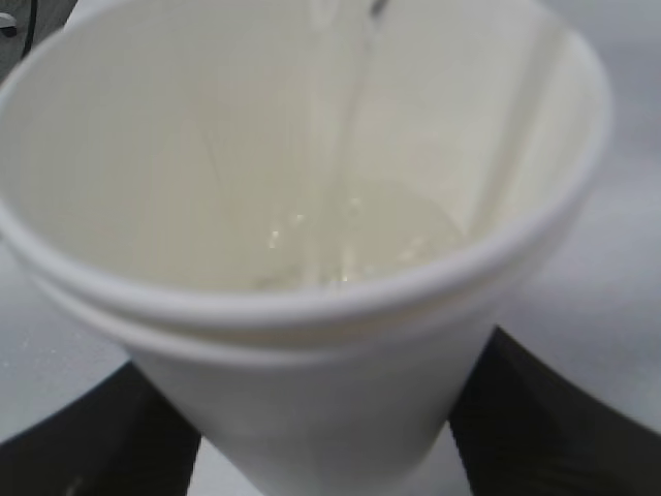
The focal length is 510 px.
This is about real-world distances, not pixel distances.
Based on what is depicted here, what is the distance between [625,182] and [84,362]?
8.80 inches

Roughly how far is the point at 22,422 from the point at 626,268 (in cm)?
21.9

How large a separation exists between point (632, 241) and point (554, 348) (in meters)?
0.06

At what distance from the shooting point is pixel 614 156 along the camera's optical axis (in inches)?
8.64

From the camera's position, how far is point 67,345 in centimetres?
19.6

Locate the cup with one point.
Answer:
(311, 258)

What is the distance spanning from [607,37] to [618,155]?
0.10 meters

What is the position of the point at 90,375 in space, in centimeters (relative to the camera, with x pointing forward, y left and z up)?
(18.5, 8.8, -5.3)

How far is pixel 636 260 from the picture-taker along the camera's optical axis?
0.18m

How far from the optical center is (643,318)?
0.555 feet

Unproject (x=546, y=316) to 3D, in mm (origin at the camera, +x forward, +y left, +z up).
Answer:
(174, -73, -30)

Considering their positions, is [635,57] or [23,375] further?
[635,57]

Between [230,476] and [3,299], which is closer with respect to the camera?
[230,476]

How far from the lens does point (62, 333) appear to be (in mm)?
200

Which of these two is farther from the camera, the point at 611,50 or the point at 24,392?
the point at 611,50

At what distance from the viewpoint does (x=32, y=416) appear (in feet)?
0.58

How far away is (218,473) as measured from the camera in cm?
15.6

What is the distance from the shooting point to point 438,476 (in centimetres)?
14.6
